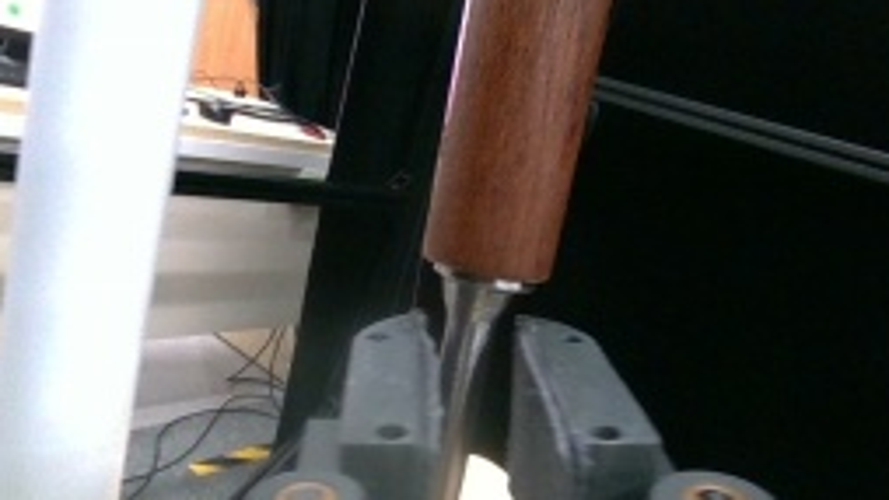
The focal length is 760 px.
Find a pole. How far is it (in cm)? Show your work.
Location: (89, 263)
Edges: (10, 252), (151, 274)
Size in pixels = √((151 − 10)² + (274 − 252)²) = 143 px
True size ≈ 1.7 cm
Distance from the camera = focal length × true size / size in pixels = 760 × 1.7 / 143 = 9.0 cm
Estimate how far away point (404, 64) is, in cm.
137.3
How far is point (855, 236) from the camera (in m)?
1.083
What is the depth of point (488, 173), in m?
0.095
